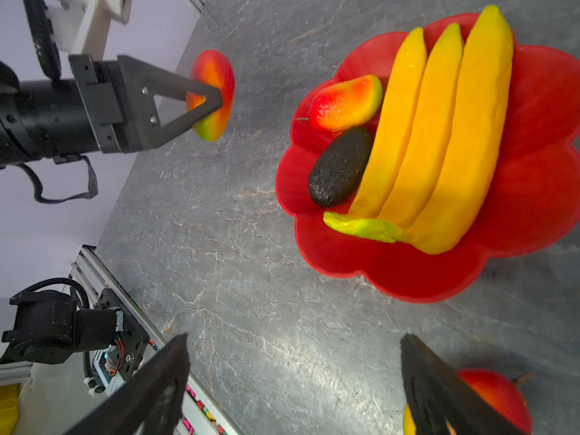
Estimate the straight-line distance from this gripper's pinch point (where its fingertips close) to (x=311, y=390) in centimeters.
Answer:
19.7

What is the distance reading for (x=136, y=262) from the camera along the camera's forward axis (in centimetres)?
50.0

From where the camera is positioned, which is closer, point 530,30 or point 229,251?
point 530,30

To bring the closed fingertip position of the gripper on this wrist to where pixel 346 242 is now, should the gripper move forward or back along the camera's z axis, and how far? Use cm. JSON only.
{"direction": "forward", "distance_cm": 15.2}

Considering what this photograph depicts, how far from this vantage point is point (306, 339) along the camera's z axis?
0.269 meters

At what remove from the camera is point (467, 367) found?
193 millimetres

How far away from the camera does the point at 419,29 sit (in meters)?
0.222

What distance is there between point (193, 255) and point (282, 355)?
0.715 feet

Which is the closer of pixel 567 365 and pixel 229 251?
pixel 567 365

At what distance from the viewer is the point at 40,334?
0.347m

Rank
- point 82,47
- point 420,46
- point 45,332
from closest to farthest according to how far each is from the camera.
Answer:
point 82,47 → point 420,46 → point 45,332

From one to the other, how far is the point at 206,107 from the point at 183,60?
1.840 feet

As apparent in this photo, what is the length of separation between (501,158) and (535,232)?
0.243 feet

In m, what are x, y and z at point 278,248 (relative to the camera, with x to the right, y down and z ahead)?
(-0.014, 0.038, 0.320)

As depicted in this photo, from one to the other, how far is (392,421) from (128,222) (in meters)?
0.602

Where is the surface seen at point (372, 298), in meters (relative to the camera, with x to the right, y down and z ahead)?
(0.082, 0.075, 0.244)

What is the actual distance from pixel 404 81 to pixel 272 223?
216 millimetres

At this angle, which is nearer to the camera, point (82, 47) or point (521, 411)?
point (521, 411)

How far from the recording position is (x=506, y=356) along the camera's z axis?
183 mm

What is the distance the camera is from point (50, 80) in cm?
19.6

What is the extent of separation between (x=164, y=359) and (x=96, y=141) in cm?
20.7

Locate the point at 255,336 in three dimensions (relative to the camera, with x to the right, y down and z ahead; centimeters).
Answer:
(-4.3, 13.7, 30.5)

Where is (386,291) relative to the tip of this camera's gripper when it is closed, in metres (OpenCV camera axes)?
(0.074, 0.006, 0.094)

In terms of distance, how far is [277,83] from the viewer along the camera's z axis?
16.24 inches

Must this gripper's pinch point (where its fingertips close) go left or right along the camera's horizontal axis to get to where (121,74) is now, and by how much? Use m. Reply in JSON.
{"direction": "left", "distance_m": 0.131}

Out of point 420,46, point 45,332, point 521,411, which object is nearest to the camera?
point 521,411

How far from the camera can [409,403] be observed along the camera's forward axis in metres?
0.088
